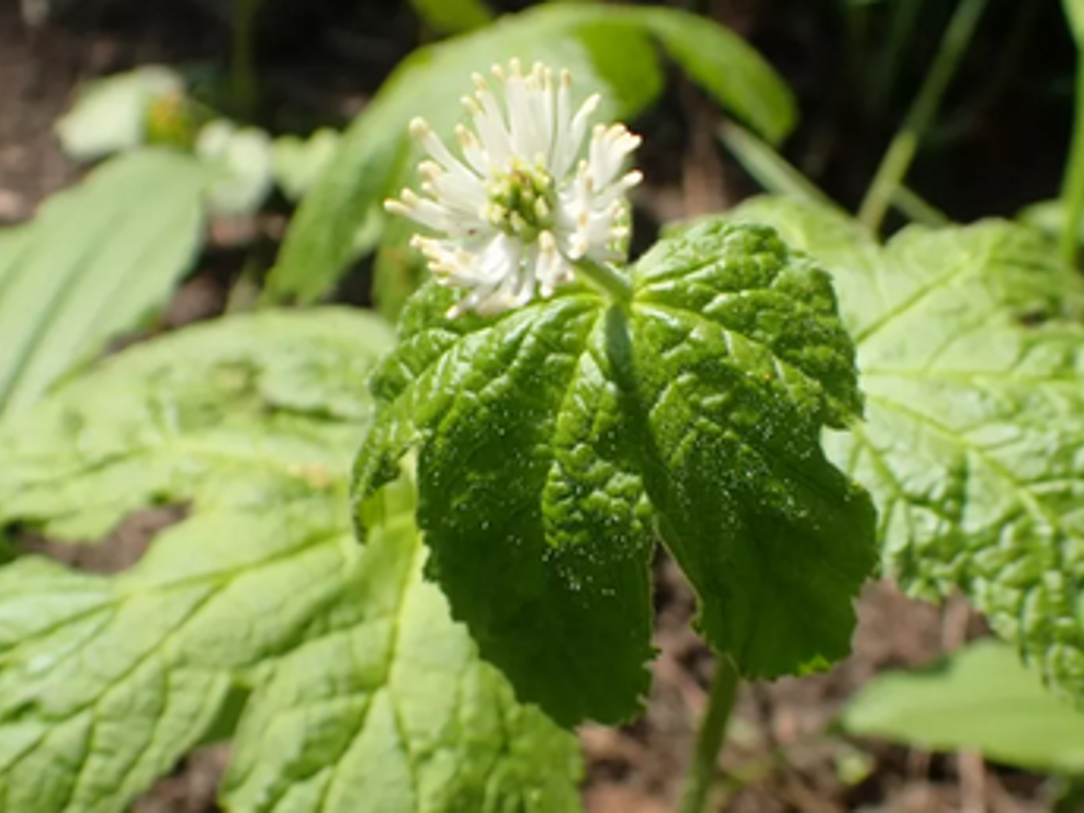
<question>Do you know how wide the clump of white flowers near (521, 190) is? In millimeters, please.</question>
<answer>15 mm</answer>
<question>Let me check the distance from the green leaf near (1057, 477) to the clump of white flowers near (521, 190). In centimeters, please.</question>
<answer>4.4 cm</answer>
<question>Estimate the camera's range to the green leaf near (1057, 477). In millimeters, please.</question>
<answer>136 mm</answer>
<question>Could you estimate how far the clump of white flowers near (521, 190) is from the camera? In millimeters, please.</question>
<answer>119 mm</answer>
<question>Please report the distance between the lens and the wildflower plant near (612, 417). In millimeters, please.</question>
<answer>117 mm</answer>
